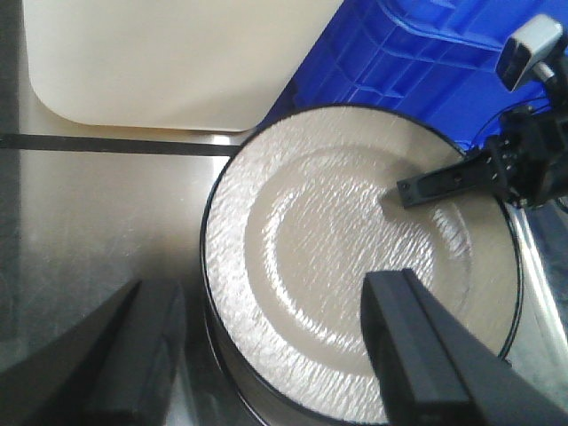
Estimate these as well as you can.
Tell me the distance between the camera and the surface at (29, 84). I need it in millimeters. Format: JSON -> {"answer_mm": 390}
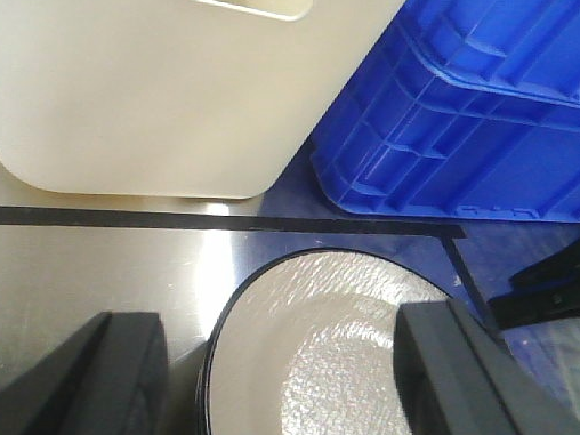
Tell me the distance between the camera and the surface at (182, 5). I need it in millimeters. Format: JSON -> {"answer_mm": 288}
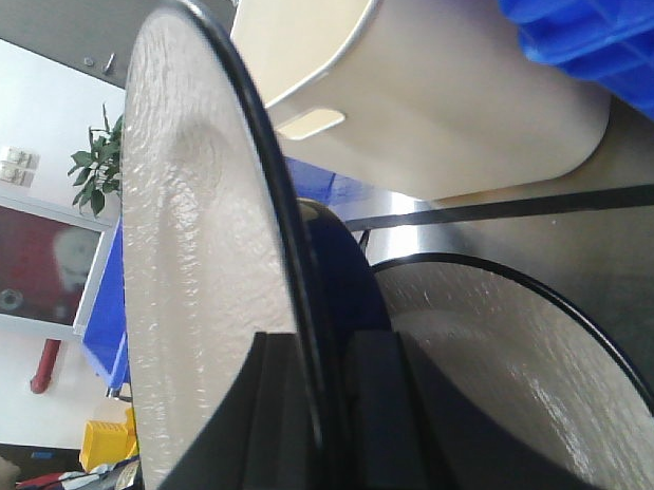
Tell me the distance between the camera and the surface at (598, 343). I need it in millimeters. Format: JSON -> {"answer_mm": 212}
